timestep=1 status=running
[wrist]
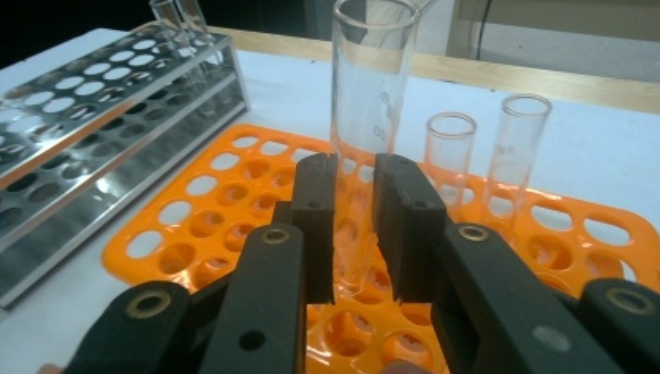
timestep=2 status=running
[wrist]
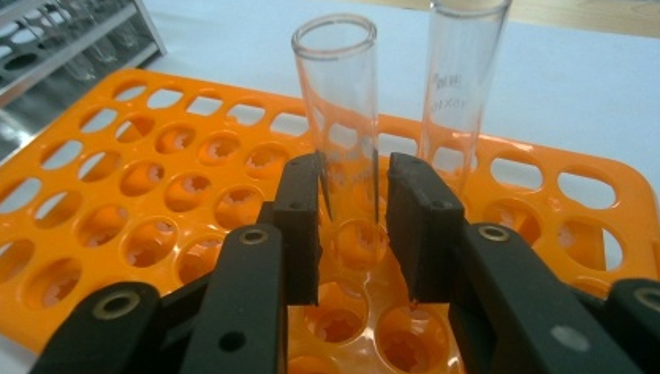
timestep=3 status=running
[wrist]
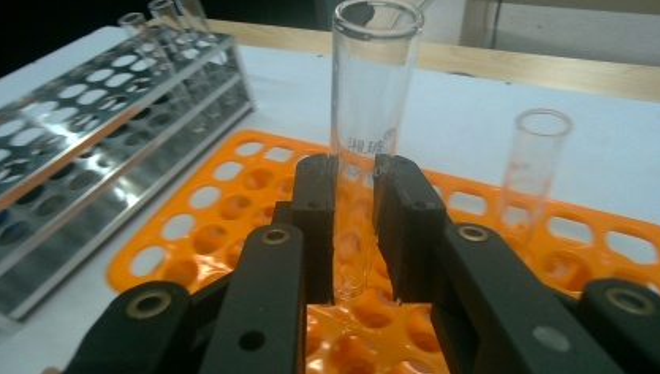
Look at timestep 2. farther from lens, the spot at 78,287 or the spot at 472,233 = The spot at 78,287
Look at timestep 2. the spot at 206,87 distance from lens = 16.5 cm
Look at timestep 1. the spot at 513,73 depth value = 39.3 cm
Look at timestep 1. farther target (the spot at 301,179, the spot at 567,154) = The spot at 567,154
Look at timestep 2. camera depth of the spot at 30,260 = 11.5 cm
